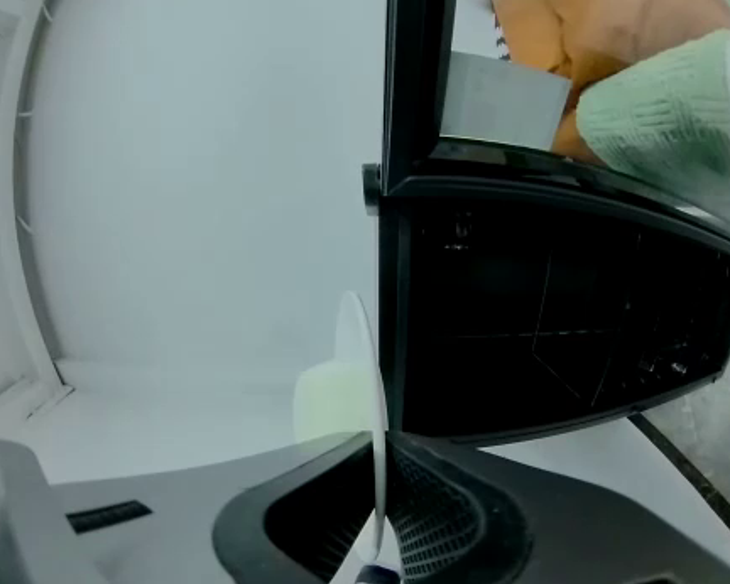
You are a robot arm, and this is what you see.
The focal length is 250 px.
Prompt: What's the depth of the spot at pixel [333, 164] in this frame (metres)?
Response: The camera is separated from the spot at pixel [333, 164] by 0.71 m.

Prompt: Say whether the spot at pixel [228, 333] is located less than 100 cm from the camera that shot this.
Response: yes

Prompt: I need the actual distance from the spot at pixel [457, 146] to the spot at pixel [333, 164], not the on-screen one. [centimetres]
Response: The Euclidean distance from the spot at pixel [457, 146] to the spot at pixel [333, 164] measures 61 cm.

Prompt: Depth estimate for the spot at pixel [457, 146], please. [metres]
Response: The estimated depth of the spot at pixel [457, 146] from the camera is 0.18 m.

